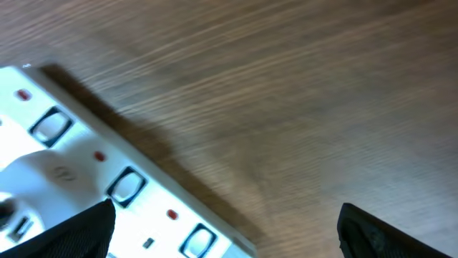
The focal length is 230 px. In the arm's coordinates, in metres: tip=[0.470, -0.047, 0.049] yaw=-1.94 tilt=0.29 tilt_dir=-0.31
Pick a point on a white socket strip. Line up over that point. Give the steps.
White socket strip: at (145, 223)
Where the gripper would land: (228, 169)
Offset right in the image: about -0.048 m
Offset up in the image: about -0.026 m
Image right, in the arm's axes = (cos(yaw), sin(yaw)) = (cos(-1.94), sin(-1.94)) = (-0.361, -0.933)
Image up, in the arm's axes = (-sin(yaw), cos(yaw)) = (0.933, -0.361)
Move = offset right * image right + offset up * image up = -0.048 * (-0.361, -0.933) + (-0.026) * (0.933, -0.361) = (-0.007, 0.054) m
New position = tip + move = (0.470, -0.047) + (-0.007, 0.054) = (0.463, 0.007) m
Length of the move = sqrt((-0.007)^2 + 0.054^2) = 0.054 m
Lined up before the move (within 0.02 m)? 0.054 >= 0.02, so no
